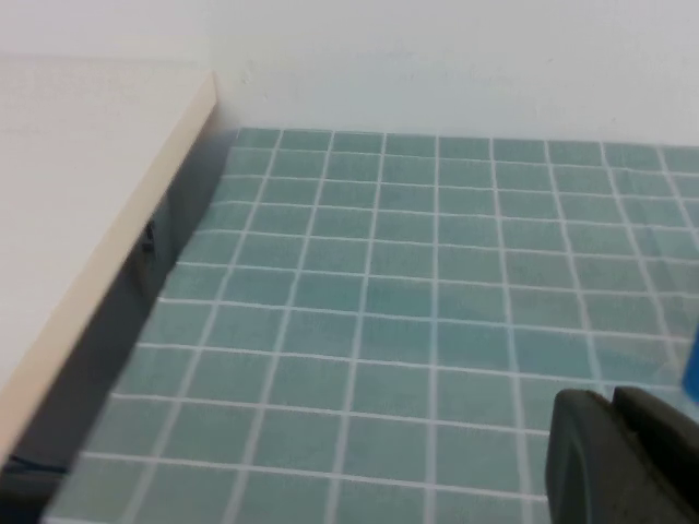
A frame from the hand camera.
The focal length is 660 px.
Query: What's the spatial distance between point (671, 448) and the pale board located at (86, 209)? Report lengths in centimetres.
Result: about 40.8cm
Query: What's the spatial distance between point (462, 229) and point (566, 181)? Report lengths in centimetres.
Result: about 11.7cm
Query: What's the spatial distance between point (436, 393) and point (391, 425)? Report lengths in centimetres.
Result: about 3.5cm
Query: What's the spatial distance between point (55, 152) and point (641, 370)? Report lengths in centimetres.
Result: about 42.6cm
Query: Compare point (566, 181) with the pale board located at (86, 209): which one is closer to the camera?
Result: the pale board located at (86, 209)
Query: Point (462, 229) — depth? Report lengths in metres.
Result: about 0.513m
